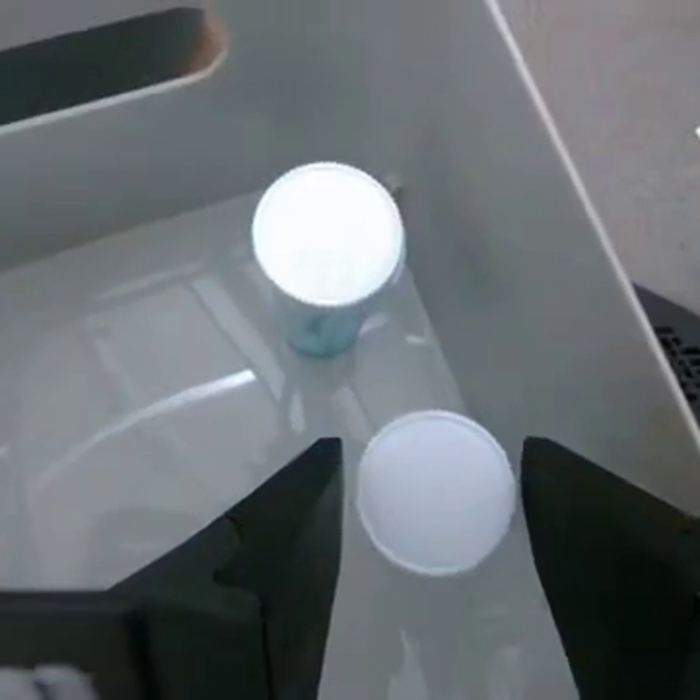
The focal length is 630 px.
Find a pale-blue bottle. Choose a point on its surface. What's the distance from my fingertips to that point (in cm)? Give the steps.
Where the fingertips would meet: at (431, 461), depth ≈ 10.9 cm
Pale-blue bottle: at (327, 244), depth ≈ 10.6 cm
Ahead = object depth − fingertip depth = 10.6 − 10.9 = -0.3 cm
Right of the fingertips ≈ -1.8 cm
Down from the fingertips ≈ -3.7 cm
Distance = √(ahead² + right² + down²) = √((-0.3)² + (-1.8)² + (-3.7)²) = 4.1 cm
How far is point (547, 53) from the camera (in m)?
1.17
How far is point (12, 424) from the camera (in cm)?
15.4
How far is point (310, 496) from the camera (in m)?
0.08
